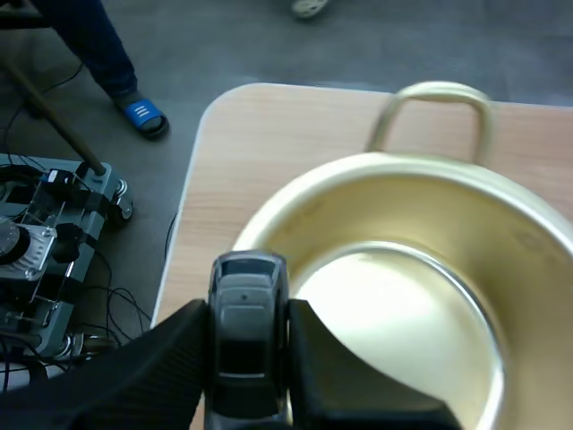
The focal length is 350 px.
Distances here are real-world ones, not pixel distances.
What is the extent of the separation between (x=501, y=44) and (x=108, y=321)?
1.812m

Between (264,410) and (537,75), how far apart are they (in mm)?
1736

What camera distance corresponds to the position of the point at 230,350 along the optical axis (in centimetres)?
10.0

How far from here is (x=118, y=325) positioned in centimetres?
102.8

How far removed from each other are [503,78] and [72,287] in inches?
65.87

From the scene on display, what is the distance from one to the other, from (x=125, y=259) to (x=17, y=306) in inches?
12.08

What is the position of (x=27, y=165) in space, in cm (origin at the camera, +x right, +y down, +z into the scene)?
(-74.3, -14.9, 97.9)

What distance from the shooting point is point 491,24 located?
1490 mm

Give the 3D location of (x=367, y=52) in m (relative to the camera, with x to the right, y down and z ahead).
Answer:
(0.318, -0.673, 1.408)

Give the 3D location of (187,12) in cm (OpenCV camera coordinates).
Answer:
(-44.1, -88.8, 149.7)

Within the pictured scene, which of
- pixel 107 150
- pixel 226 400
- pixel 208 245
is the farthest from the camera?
pixel 107 150

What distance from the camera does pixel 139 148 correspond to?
1253 millimetres

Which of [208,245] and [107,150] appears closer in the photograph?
[208,245]

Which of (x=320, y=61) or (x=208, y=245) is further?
(x=320, y=61)

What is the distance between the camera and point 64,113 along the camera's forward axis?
1.304 m

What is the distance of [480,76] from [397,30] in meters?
0.388

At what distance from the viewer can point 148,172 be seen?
1216 mm

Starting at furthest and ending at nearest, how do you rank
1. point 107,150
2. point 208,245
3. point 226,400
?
point 107,150 → point 208,245 → point 226,400

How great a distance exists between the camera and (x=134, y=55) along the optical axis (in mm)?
1397

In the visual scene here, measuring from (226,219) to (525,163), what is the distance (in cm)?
26.5

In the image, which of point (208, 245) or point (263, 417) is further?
point (208, 245)

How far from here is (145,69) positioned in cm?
137.3

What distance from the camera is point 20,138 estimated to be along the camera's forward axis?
4.172ft
